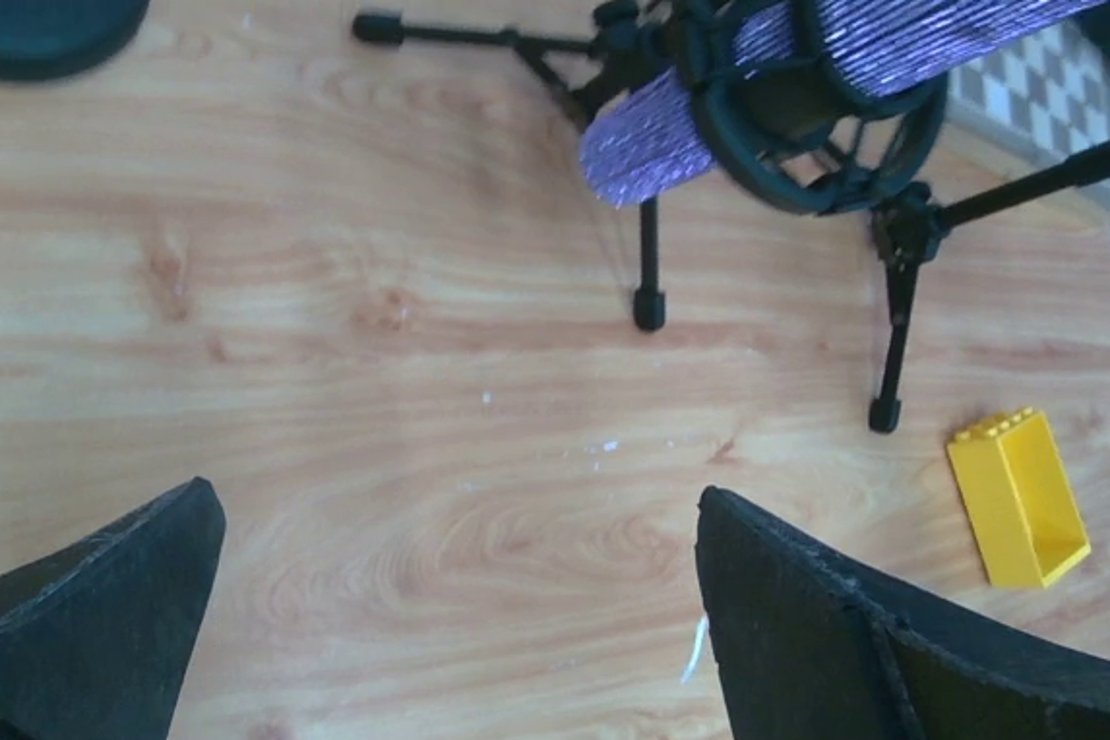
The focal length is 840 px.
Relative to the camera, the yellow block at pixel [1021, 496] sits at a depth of 55 cm.
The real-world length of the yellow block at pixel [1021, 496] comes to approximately 11 cm.
